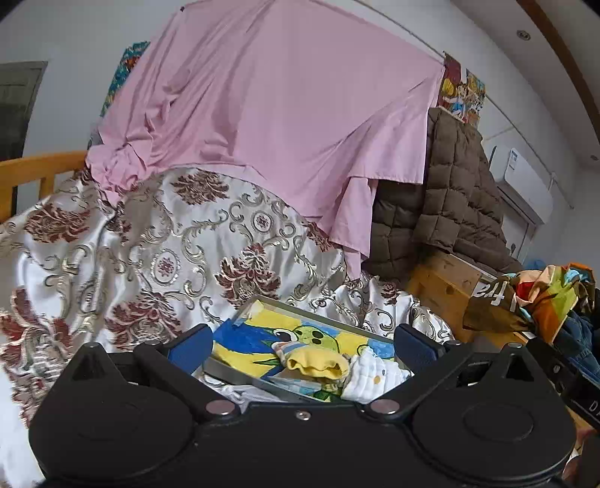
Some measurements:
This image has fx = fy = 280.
1. How far does the puffy brown quilted coat @ (x=450, y=195) lie from the point of view of this shot? [m] No need to be exact. Answer in a sentence.
The camera is separated from the puffy brown quilted coat @ (x=450, y=195) by 0.75 meters.
2. What's the length of the vector from the surface at (x=223, y=62) to the puffy brown quilted coat @ (x=450, y=195)? [m] No need to be exact. Answer in a sentence.
The estimated distance from the puffy brown quilted coat @ (x=450, y=195) to the surface at (x=223, y=62) is 0.97 meters.
3. Tell me how far into the scene the big pink sheet @ (x=270, y=112) sits, measured from the camera. [m] No need to be exact. Answer in a sentence.
The z-distance from the camera to the big pink sheet @ (x=270, y=112) is 0.99 meters.
4. Which is farther out, the surface at (x=235, y=431) or the surface at (x=333, y=280)? Answer in a sentence.
Depth comparison of the surface at (x=235, y=431) and the surface at (x=333, y=280): the farther is the surface at (x=333, y=280).
5. From where this photo was taken, how far away is the surface at (x=485, y=343)? [m] No need to be exact. Answer in a sentence.
The distance from the camera to the surface at (x=485, y=343) is 0.56 meters.
